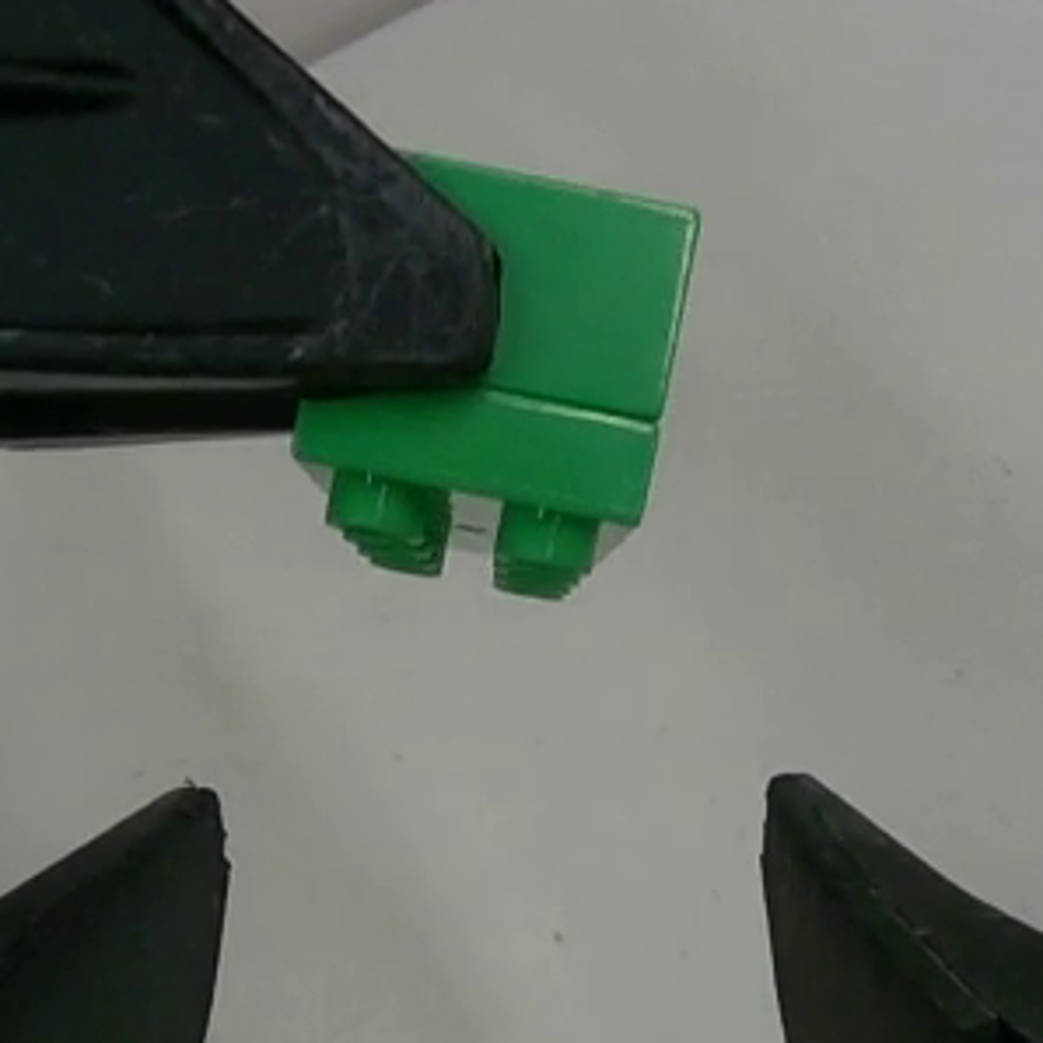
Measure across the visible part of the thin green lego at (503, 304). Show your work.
Real size ≈ 3.2 cm
Endpoints: (458, 529), (529, 176)
Apparent size = √((529 − 458)² + (529 − 176)²) = 360 px
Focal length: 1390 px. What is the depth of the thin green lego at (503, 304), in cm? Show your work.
Depth = focal length × real size ÷ apparent size = 1390 × 3.2 ÷ 360 = 12.4 cm
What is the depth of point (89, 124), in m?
0.113
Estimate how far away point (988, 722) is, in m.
0.418
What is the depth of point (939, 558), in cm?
45.2
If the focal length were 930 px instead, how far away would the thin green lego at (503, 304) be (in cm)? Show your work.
Depth = focal length × real size ÷ apparent size = 930 × 3.2 ÷ 360 = 8.3 cm
